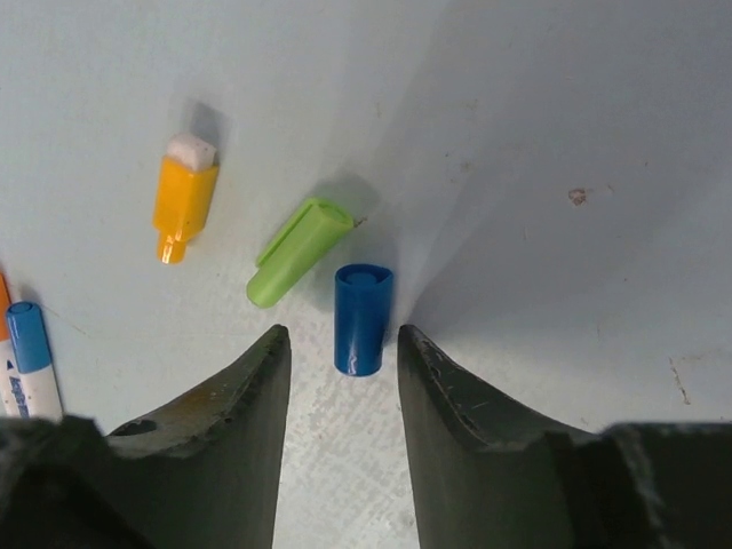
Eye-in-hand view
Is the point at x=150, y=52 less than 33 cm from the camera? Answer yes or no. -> yes
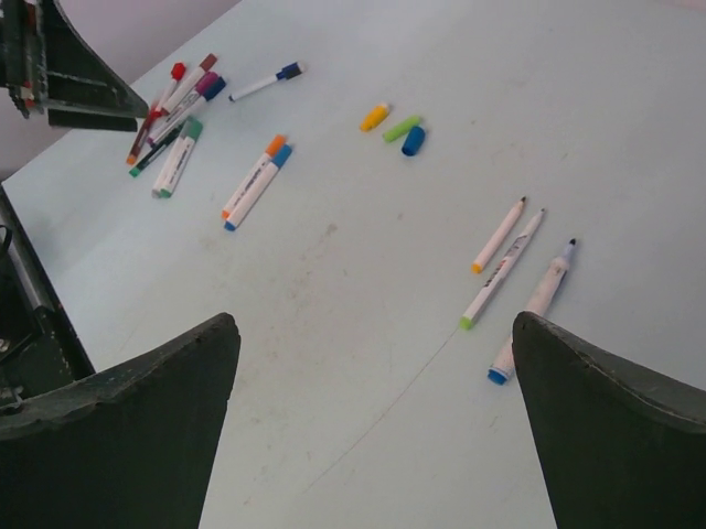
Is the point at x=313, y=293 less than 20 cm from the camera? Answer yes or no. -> no
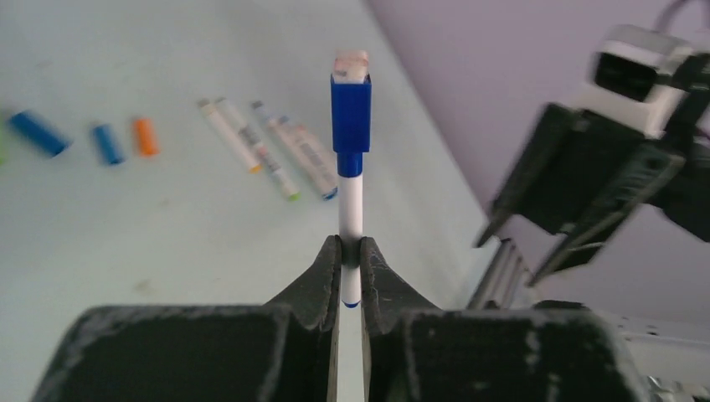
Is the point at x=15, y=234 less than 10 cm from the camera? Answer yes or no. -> no
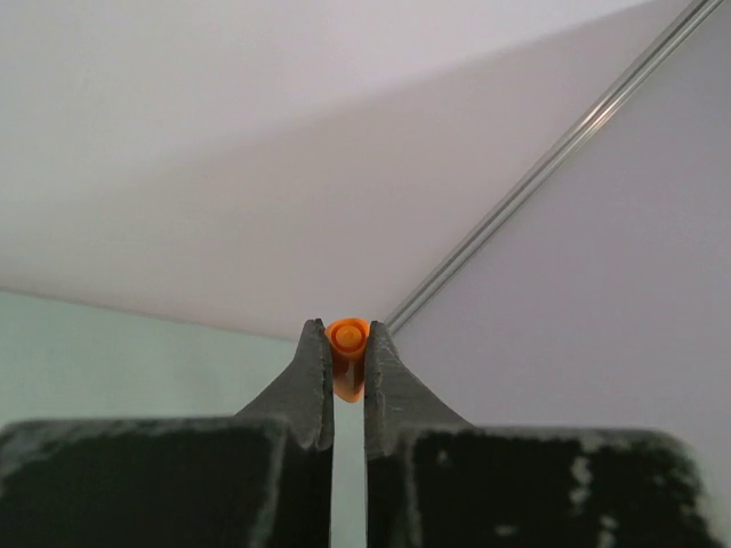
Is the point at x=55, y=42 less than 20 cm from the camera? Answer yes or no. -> no
